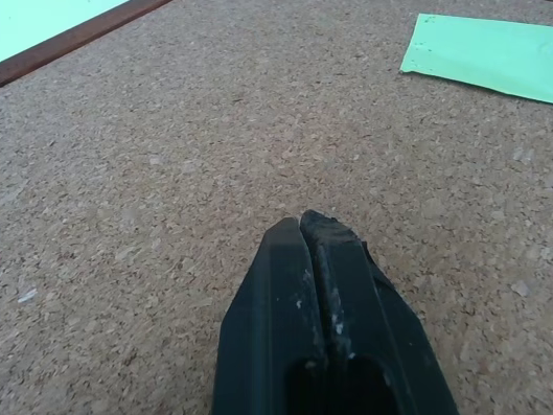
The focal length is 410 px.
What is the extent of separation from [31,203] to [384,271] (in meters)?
0.108

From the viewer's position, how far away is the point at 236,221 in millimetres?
116

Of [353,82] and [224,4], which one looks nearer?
[353,82]

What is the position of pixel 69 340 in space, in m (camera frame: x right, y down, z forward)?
(-0.049, 0.032, 0.097)

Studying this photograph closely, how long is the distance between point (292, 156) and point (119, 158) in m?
0.058

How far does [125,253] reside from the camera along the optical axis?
0.112 m

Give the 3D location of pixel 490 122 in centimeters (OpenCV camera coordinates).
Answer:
(7.1, -2.8, 13.5)

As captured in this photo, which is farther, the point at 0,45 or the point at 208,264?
the point at 0,45

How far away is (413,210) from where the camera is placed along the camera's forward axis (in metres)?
0.114

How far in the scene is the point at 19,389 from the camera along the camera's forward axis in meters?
0.090

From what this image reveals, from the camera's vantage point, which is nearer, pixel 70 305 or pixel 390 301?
pixel 390 301

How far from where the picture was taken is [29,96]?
6.62 inches

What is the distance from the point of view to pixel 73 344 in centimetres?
9.6

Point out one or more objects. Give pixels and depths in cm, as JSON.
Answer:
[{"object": "note", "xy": [509, 46], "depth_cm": 16.3}]

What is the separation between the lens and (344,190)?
0.121m

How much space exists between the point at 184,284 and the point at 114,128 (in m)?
0.075

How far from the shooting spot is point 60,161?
139 millimetres

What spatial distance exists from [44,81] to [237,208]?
0.122 meters
